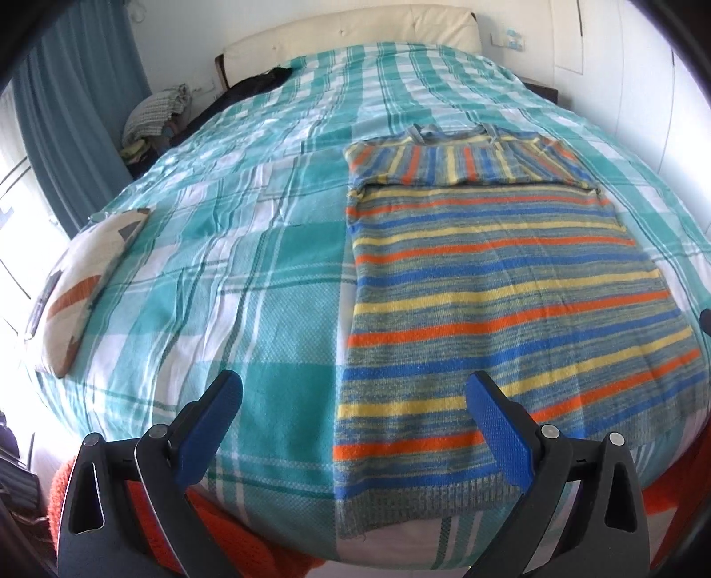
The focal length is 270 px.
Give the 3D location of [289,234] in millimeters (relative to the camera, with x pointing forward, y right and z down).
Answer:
(297, -71, -68)

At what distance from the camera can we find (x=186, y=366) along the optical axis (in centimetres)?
20.7

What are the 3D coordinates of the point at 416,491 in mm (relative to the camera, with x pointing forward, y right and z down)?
(135, 40, 121)

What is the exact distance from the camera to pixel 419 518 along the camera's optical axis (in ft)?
0.426

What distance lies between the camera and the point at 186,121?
4.954 ft

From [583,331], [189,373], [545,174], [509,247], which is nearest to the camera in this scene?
[583,331]

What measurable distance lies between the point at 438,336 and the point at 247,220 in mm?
278

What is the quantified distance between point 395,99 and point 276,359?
33.40 inches

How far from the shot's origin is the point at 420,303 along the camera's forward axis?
0.684 ft

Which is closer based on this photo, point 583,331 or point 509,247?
point 583,331

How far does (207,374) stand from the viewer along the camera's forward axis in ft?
0.653

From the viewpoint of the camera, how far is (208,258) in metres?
0.300

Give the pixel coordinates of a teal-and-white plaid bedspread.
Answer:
(248, 276)

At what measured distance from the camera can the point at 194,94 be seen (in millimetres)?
1394

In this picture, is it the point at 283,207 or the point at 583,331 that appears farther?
the point at 283,207

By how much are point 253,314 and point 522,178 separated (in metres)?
0.370

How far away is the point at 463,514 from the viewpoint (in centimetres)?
12.4

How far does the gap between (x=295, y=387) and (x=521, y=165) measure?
41.1cm

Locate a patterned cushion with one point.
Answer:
(85, 284)
